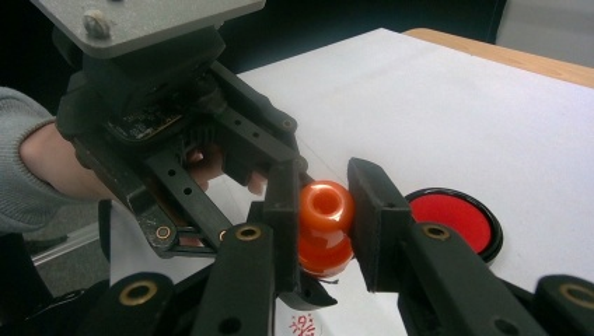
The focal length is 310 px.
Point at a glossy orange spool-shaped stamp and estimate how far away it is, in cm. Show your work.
Location: (327, 213)
Edge pixels: (324, 276), (327, 181)
Apparent size = sqrt((327 - 324)^2 + (276 - 181)^2) = 95 px
True size ≈ 3.0 cm
Distance from the camera = focal length * true size / apparent size = 310 * 3.0 / 95 = 9.8 cm
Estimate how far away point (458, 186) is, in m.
0.246
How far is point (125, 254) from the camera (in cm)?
24.3
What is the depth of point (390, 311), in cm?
18.0
